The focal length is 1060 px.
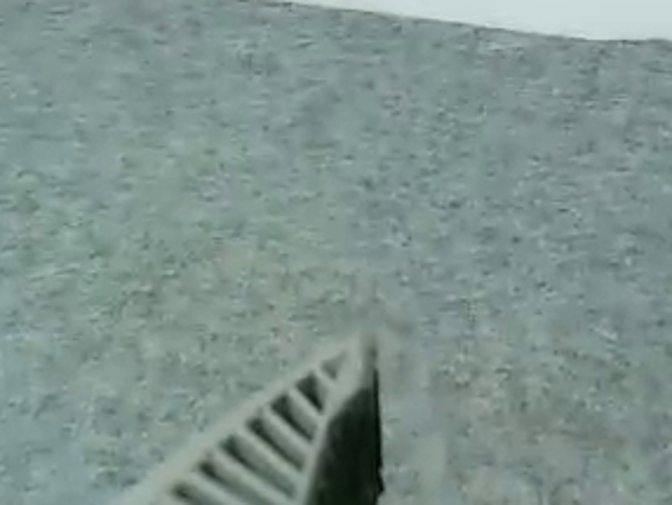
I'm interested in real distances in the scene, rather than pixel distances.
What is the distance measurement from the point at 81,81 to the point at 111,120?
3.7cm

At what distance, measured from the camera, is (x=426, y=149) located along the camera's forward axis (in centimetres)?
42.6

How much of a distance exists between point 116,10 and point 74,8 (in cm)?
2.1

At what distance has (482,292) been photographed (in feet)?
1.194

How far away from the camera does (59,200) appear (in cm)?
42.4

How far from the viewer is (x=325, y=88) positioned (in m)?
0.465

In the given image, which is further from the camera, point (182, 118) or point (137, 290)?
point (182, 118)

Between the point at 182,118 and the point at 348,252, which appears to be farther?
the point at 182,118

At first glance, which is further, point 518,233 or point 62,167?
point 62,167

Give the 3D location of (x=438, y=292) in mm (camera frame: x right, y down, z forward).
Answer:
(35, 14, 367)

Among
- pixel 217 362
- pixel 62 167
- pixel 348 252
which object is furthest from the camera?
pixel 62 167

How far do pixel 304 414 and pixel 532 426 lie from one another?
222 millimetres

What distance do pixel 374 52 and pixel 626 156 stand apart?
0.435 ft

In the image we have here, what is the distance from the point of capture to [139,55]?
0.496 m

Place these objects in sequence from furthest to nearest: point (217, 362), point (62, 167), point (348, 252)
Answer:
point (62, 167) → point (348, 252) → point (217, 362)

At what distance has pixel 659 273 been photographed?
1.182ft

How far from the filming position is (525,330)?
34.9 cm

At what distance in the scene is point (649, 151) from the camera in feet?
1.342

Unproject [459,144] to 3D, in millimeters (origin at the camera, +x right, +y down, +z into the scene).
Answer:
(49, -44, 426)

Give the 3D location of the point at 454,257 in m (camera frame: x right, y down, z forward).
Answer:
(0.042, 0.002, 0.378)

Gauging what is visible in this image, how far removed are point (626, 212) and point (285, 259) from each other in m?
0.126

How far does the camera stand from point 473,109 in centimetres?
44.2

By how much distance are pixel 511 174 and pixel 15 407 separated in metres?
0.191
